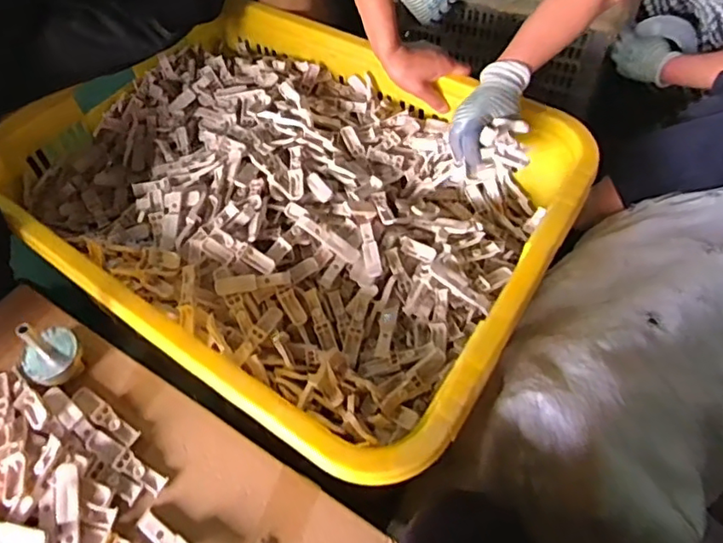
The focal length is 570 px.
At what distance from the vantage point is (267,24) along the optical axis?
1.10 meters

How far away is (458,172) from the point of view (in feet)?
3.03

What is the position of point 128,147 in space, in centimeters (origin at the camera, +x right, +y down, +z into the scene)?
(-43.6, -23.2, 102.6)

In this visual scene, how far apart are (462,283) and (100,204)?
2.003ft

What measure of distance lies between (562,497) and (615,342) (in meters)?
0.22

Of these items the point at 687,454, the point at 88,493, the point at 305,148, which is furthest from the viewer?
the point at 305,148

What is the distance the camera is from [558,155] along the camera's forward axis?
0.94 metres

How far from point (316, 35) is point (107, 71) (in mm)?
390

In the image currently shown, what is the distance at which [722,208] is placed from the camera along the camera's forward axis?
103.0 cm

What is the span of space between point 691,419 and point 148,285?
739 millimetres

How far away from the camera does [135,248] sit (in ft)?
2.75

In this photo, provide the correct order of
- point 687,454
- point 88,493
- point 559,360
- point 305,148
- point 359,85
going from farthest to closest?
1. point 359,85
2. point 305,148
3. point 559,360
4. point 687,454
5. point 88,493

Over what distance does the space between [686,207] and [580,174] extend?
1.079ft

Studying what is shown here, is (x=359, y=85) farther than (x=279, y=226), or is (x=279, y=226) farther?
(x=359, y=85)

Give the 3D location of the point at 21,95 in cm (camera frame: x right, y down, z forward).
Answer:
(-56.8, -29.3, 89.7)

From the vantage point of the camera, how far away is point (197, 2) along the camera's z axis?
92.1cm

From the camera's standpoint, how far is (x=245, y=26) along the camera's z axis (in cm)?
115.0

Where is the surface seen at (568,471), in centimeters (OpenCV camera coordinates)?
(25.7, 24.5, 77.5)

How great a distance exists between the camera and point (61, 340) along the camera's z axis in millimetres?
694

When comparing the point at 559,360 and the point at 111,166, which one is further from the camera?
the point at 111,166

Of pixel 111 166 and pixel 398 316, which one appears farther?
pixel 111 166

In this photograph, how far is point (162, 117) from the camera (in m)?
1.04

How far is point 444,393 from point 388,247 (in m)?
0.29
